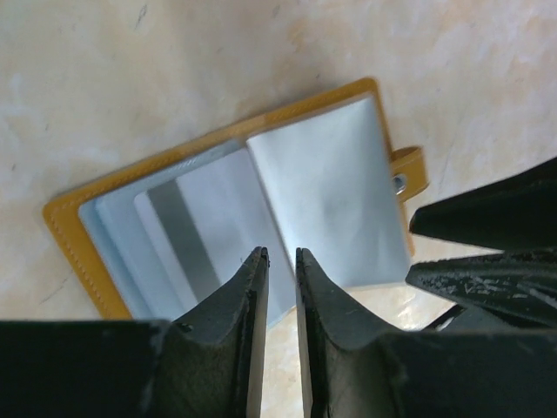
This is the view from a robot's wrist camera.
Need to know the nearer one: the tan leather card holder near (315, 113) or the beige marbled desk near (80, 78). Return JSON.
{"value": "beige marbled desk"}
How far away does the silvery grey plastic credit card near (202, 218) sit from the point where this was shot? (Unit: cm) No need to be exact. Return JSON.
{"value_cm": 16}
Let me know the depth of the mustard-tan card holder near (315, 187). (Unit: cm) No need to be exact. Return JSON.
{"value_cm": 17}
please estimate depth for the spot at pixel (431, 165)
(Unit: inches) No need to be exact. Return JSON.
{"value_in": 10}
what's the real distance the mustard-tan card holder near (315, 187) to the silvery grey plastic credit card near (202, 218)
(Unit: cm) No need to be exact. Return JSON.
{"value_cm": 5}
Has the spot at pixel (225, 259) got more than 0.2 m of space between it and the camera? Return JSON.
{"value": false}
